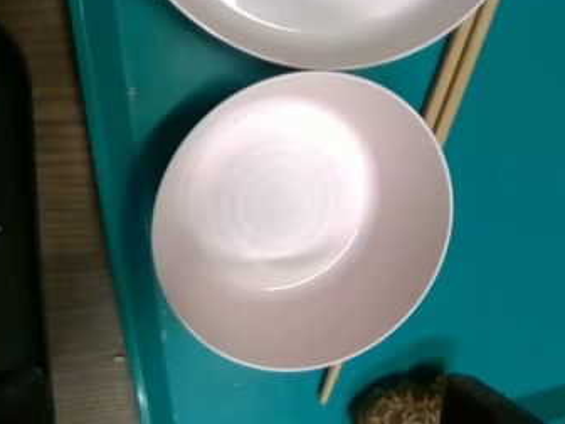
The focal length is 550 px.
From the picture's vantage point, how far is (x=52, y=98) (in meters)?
0.214

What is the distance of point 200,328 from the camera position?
0.210 meters

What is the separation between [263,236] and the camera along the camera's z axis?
0.810 ft

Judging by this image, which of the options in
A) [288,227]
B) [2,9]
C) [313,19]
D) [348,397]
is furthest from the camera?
[348,397]

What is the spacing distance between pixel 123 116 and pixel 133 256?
0.194 feet

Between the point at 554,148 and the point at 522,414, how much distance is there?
0.244 meters

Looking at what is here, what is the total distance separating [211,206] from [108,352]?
87mm

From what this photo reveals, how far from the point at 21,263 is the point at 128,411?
9.2 cm

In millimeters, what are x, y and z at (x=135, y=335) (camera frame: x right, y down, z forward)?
(-64, 54, 235)

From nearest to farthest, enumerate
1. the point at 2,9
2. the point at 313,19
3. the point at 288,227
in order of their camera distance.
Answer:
the point at 2,9, the point at 313,19, the point at 288,227

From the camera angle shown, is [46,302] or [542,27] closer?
[46,302]

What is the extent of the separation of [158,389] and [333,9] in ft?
0.619

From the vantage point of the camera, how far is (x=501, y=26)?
0.855ft

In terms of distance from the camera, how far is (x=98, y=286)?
0.792 feet

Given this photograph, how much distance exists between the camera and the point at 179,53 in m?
0.221

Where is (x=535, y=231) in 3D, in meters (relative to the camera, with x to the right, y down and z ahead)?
(0.135, 0.010, 0.301)

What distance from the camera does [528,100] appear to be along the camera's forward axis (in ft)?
0.907

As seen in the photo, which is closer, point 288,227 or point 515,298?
point 288,227

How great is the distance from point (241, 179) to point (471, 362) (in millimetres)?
178

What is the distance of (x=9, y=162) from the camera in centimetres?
21.4

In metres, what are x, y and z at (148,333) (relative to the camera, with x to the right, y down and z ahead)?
(-0.061, 0.055, 0.245)

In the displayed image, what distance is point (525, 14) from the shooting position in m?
0.262

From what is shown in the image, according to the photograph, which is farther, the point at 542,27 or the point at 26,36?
the point at 542,27
